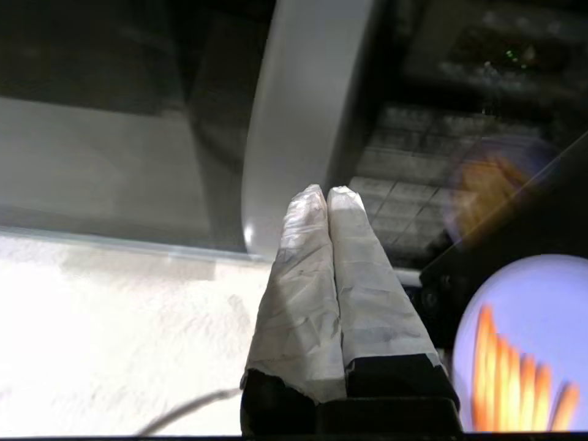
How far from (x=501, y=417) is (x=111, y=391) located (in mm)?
303

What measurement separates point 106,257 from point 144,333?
8.0 centimetres

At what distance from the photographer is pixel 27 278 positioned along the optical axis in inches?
13.21

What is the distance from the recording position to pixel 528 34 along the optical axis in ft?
0.436

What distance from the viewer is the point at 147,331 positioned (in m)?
0.325

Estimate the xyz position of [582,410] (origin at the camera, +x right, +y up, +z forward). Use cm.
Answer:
(23.1, -15.1, 31.7)

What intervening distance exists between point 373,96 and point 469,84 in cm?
3.6

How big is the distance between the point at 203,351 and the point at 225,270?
72mm

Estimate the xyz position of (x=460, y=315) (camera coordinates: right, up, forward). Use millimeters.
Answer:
(146, -83, 349)

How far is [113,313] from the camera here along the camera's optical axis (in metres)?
0.329

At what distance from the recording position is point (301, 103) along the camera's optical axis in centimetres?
16.2

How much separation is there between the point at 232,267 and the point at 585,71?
11.15 inches

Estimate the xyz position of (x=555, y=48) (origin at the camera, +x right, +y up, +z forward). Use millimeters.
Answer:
(89, 59, 136)

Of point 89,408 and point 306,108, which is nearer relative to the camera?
point 306,108

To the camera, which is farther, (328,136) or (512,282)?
(512,282)

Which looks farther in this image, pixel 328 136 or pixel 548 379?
pixel 548 379

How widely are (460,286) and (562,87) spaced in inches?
9.46

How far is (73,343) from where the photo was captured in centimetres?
31.6

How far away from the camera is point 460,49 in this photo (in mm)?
139

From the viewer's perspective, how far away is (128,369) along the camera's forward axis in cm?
31.0

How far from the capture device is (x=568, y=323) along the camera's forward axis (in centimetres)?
34.5
